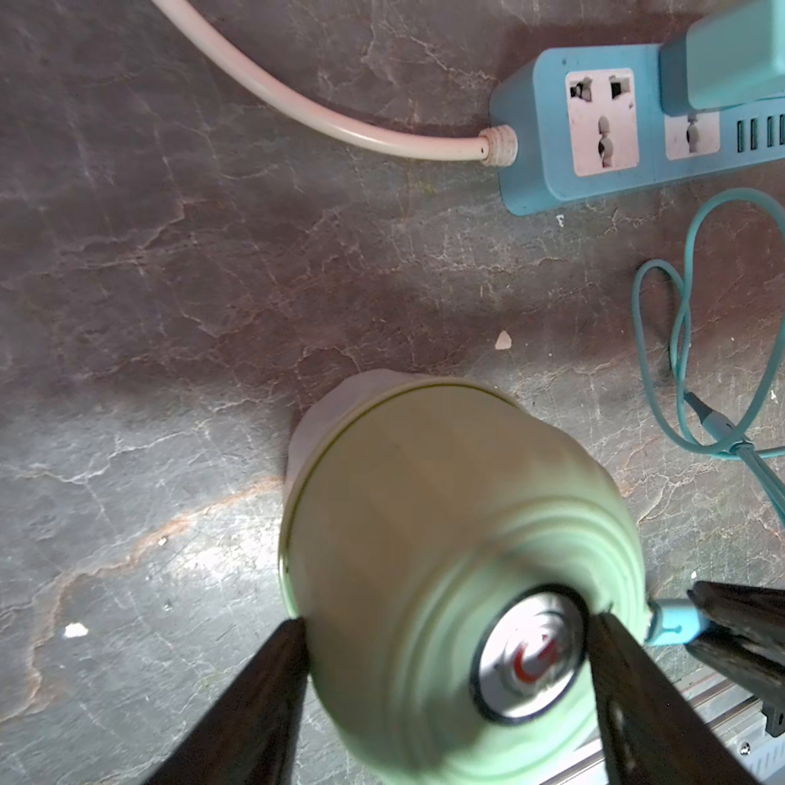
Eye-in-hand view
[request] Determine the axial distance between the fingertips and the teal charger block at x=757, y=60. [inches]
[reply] roughly 4.5 inches
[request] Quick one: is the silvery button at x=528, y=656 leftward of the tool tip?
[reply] no
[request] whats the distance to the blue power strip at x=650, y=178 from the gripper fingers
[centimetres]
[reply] roughly 18.3 centimetres
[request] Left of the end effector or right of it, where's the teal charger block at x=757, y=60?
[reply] right
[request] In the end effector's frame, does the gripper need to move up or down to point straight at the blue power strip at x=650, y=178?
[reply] up
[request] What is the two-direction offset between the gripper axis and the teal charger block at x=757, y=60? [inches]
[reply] 4.1 inches to the right, then 4.5 inches up
